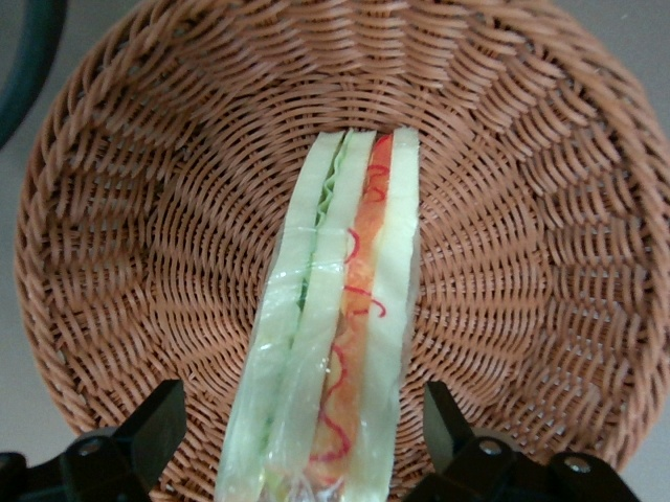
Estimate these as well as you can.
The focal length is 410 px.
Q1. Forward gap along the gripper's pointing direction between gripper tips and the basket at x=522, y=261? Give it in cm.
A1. The basket at x=522, y=261: 4.6 centimetres.

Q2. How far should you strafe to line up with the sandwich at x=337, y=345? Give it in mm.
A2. I'd say 12 millimetres right.

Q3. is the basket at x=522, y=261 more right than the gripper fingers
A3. yes

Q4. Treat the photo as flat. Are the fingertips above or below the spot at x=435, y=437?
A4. In the photo, the fingertips are above the spot at x=435, y=437.

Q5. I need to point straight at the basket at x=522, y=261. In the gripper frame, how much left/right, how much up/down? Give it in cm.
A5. Go 10.5 centimetres right and 4.3 centimetres up.

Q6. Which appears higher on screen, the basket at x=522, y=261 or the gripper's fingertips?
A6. The basket at x=522, y=261 is higher in the photo.

